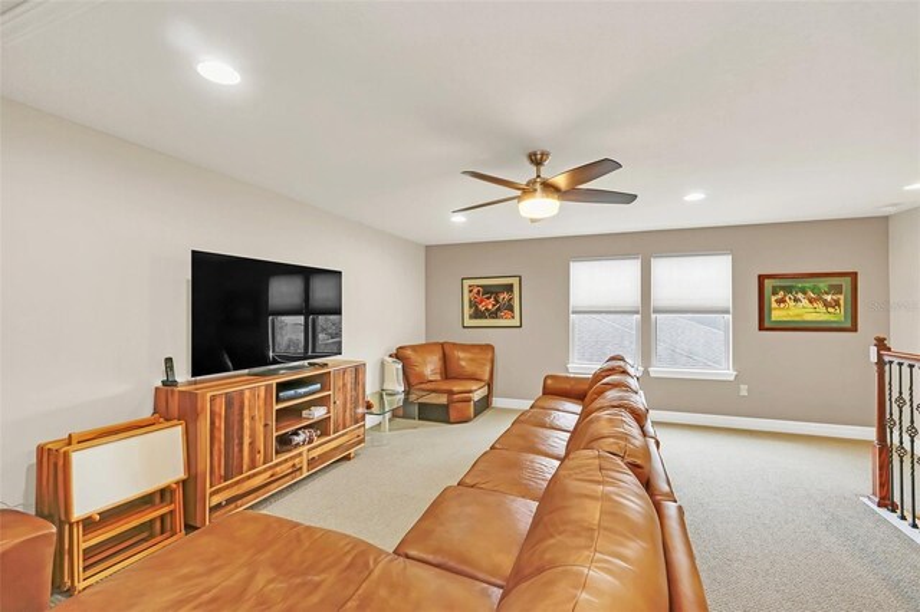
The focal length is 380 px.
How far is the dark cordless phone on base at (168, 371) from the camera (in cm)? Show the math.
Opposite edges: (169, 356), (169, 386)
True size ≈ 20.1 cm
Size in pixels = 386 − 356 = 30 px
Depth = focal length × true size ÷ size in pixels = 380 × 20.1 ÷ 30 = 254.6 cm
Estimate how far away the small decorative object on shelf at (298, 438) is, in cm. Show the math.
Opposite edges: (276, 447), (320, 431)
True size ≈ 39.0 cm
Size in pixels = √((320 − 276)² + (447 − 431)²) = 47 px
Depth = focal length × true size ÷ size in pixels = 380 × 39.0 ÷ 47 = 315.3 cm
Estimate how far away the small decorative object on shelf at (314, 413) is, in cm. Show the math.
Opposite edges: (301, 414), (328, 410)
True size ≈ 23.0 cm
Size in pixels = √((328 − 301)² + (414 − 410)²) = 27 px
Depth = focal length × true size ÷ size in pixels = 380 × 23.0 ÷ 27 = 323.7 cm
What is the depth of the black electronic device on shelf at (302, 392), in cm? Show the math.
Opposite edges: (276, 395), (322, 385)
True size ≈ 38.7 cm
Size in pixels = √((322 − 276)² + (395 − 385)²) = 47 px
Depth = focal length × true size ÷ size in pixels = 380 × 38.7 ÷ 47 = 312.9 cm
